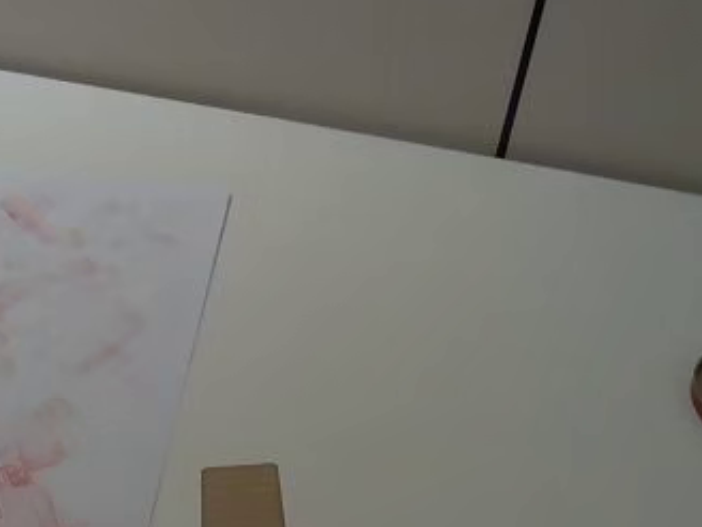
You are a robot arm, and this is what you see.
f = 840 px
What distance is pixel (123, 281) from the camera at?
About 318 mm from the camera.

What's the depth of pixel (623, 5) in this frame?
That's 441 mm.

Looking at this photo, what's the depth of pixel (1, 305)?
It's roughly 294 mm from the lens.

